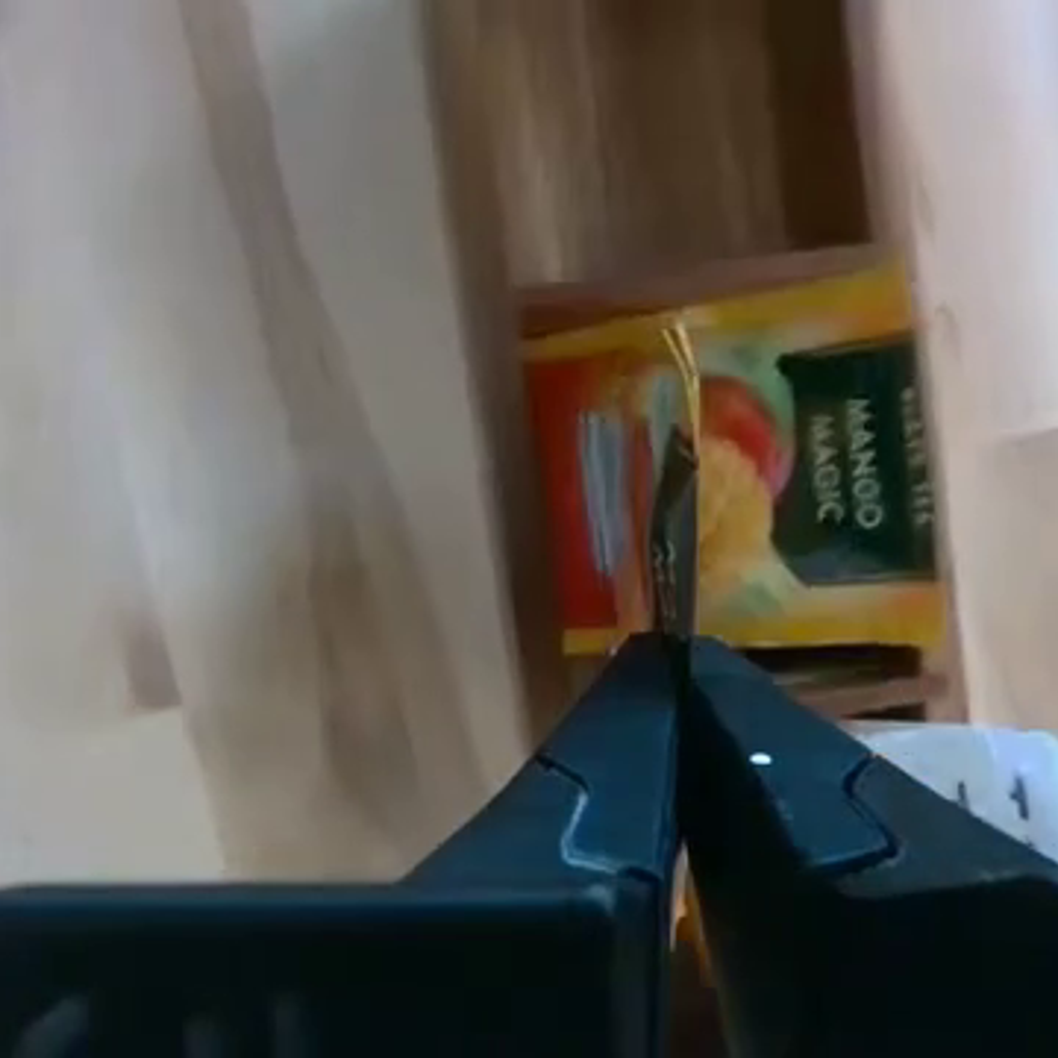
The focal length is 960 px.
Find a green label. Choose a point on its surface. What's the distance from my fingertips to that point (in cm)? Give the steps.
Where the fingertips would meet: at (690, 688), depth ≈ 10.9 cm
Green label: at (856, 498), depth ≈ 17.1 cm
Ahead = object depth − fingertip depth = 17.1 − 10.9 = 6.2 cm
Right of the fingertips ≈ 3.6 cm
Down from the fingertips ≈ -2.3 cm
Straight-line distance = √(ahead² + right² + down²) = √(6.2² + 3.6² + (-2.3)²) = 7.5 cm
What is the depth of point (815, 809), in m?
0.067
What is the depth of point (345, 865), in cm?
20.5
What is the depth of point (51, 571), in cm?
19.3
